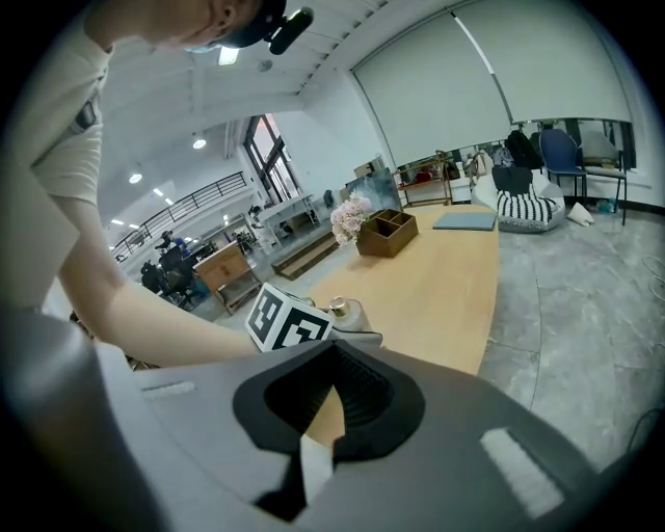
Input: Which one is less deep in the scene, pixel (334,267) or pixel (309,198)?
Output: Pixel (334,267).
Input: For pixel (439,178) and pixel (325,150), which is farther from the camera?
Output: Pixel (325,150).
Input: Tell me the distance from the camera to pixel (367,152). Roughly is fine.
Output: 7 feet.
Input: Depth-wise, which is further back, pixel (393,323) or pixel (334,196)?
Output: Pixel (334,196).
Input: What is the true 3D distance from pixel (309,198) to pixel (334,196)? Roughly is fine.
Output: 2 feet.
